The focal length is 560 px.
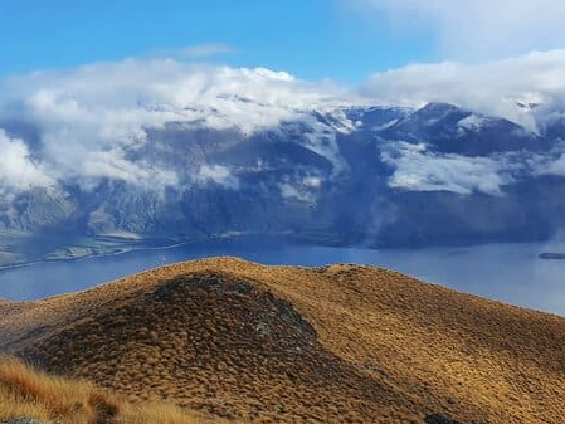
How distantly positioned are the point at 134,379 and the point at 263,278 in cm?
1196

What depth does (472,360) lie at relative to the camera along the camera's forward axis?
87.1 ft

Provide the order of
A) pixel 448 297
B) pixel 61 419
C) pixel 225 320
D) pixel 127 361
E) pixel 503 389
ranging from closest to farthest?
pixel 61 419 < pixel 127 361 < pixel 225 320 < pixel 503 389 < pixel 448 297

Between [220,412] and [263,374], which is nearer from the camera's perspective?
[220,412]

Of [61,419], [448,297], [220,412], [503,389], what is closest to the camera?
[61,419]

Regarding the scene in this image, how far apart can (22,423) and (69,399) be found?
341 cm

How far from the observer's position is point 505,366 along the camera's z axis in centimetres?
2733

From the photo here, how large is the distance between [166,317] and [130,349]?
7.78ft

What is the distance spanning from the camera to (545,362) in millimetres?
29282

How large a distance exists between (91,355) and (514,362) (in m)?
19.7

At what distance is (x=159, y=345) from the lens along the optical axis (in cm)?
1867

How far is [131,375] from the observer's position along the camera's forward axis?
1652 cm

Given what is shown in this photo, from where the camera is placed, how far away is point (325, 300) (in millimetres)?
28409

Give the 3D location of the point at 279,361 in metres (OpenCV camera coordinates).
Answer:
(-0.16, 5.00, 19.08)

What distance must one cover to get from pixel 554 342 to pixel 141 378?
23.7 meters

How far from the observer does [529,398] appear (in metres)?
24.8

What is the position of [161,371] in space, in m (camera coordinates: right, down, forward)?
(-3.71, 4.90, 16.94)

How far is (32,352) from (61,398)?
953cm

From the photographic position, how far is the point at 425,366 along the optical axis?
76.8 ft

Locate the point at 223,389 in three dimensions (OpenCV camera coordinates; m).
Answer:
(-1.76, 5.14, 16.33)

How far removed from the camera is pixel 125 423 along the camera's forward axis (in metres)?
10.2

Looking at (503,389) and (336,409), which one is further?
(503,389)

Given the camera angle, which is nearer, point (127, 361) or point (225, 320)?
point (127, 361)
